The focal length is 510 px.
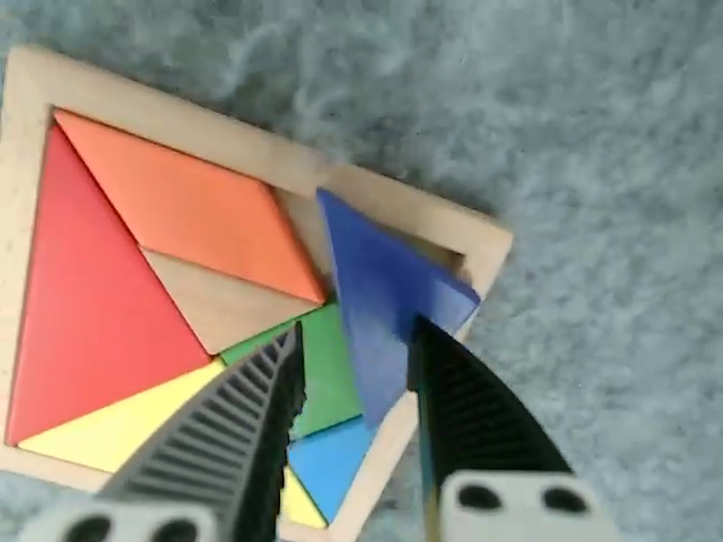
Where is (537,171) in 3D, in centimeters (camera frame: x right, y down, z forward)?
(4.3, -2.2, 11.8)

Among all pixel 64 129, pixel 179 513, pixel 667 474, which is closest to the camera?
pixel 179 513

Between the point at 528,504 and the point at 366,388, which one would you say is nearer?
the point at 528,504

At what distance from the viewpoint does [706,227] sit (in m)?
0.126

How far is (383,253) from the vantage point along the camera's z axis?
11.3cm

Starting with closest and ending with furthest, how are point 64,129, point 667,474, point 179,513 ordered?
point 179,513, point 64,129, point 667,474

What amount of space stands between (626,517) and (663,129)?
131 mm

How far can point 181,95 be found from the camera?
109 millimetres

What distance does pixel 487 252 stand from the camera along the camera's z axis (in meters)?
0.118

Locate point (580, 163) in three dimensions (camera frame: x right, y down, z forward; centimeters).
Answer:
(5.3, -2.3, 11.8)

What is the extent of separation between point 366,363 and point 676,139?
87 millimetres

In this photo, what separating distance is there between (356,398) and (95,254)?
0.072 meters

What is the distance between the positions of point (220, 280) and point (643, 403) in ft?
0.415

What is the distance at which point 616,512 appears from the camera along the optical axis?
0.172m

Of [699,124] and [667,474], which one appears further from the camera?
[667,474]

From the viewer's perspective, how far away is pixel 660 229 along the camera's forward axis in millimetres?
126

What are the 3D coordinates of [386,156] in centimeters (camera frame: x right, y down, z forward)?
(0.8, -2.4, 11.5)

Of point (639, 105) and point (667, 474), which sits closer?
point (639, 105)

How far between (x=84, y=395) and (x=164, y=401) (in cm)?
2.1

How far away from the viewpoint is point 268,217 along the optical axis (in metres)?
0.114

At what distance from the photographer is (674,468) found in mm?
163

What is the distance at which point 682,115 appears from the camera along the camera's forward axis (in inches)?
4.44

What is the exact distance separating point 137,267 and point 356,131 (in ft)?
0.195
